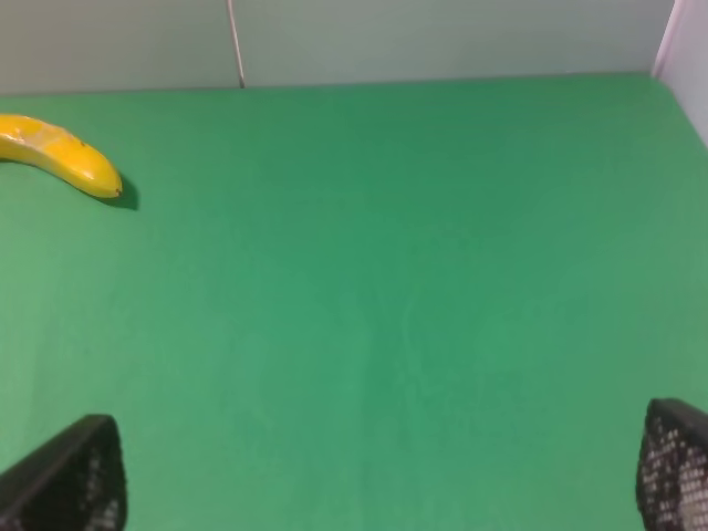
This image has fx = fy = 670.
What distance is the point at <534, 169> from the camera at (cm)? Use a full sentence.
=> The camera is separated from the point at <534, 169> by 56.4 cm.
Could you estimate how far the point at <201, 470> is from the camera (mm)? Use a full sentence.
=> Seen from the camera, the point at <201, 470> lies at a depth of 384 mm.
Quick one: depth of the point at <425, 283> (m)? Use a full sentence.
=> Along the camera's viewing axis, the point at <425, 283> is 0.478 m out.
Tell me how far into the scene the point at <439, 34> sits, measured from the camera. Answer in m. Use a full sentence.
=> The z-distance from the camera to the point at <439, 34> is 0.618 m.
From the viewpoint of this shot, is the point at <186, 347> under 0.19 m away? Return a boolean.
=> False
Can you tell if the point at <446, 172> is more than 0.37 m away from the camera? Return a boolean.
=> True
